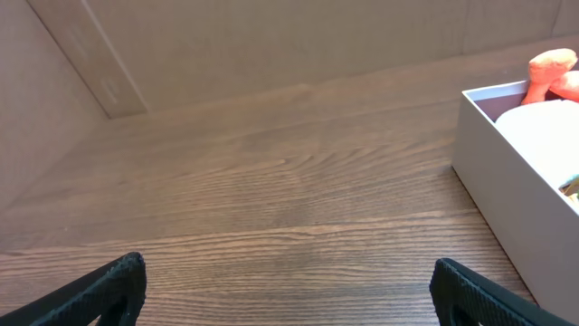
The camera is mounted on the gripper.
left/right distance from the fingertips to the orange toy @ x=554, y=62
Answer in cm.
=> right: 21.5 cm
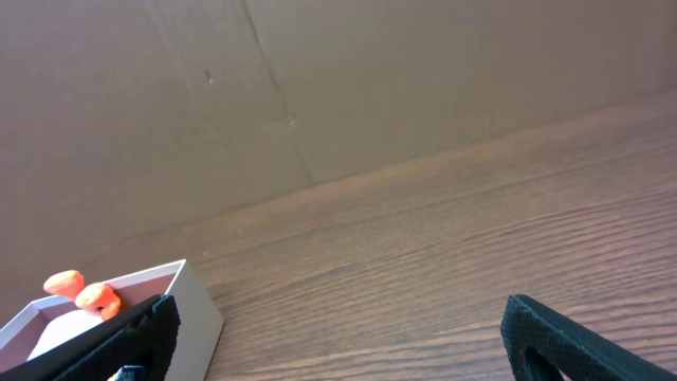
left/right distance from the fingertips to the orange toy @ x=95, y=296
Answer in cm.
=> left: 24.0 cm
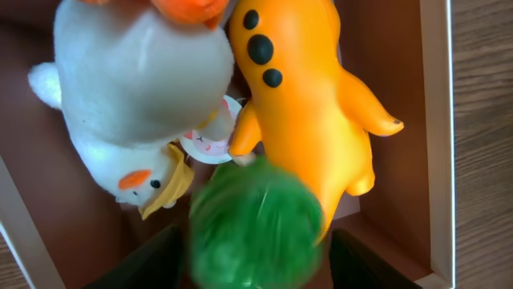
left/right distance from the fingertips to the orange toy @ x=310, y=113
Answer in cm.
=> right: 2.8 cm
